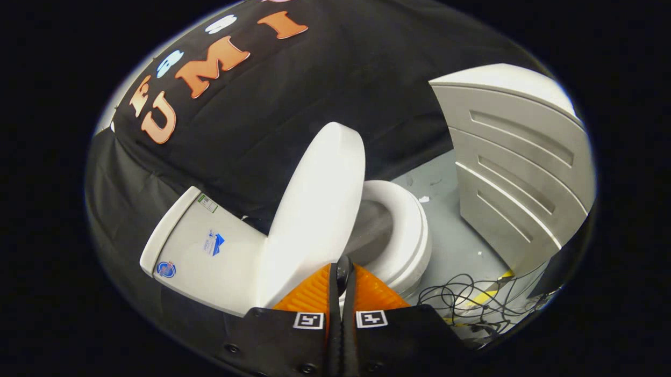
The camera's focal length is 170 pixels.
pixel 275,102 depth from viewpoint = 82.2 cm
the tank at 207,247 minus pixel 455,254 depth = -16.2 cm
